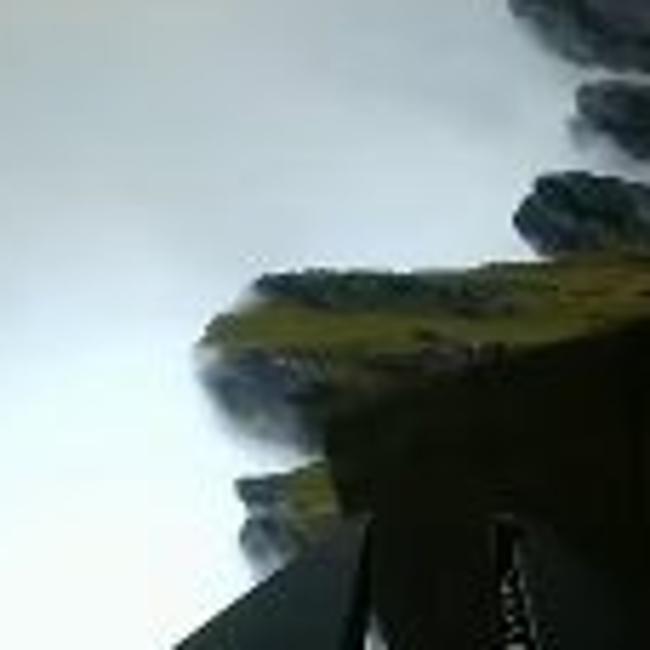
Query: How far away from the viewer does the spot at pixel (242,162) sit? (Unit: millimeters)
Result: I'd estimate 555 millimeters.
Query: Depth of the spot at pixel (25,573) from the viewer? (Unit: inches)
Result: The spot at pixel (25,573) sits about 18.4 inches away.
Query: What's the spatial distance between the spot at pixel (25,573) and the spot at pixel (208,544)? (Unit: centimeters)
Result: approx 6.3 centimeters
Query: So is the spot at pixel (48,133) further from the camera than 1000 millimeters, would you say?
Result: no
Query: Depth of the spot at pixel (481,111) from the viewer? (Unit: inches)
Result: Maybe 21.8 inches.
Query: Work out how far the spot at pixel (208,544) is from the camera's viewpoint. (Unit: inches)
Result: Depth: 18.1 inches.
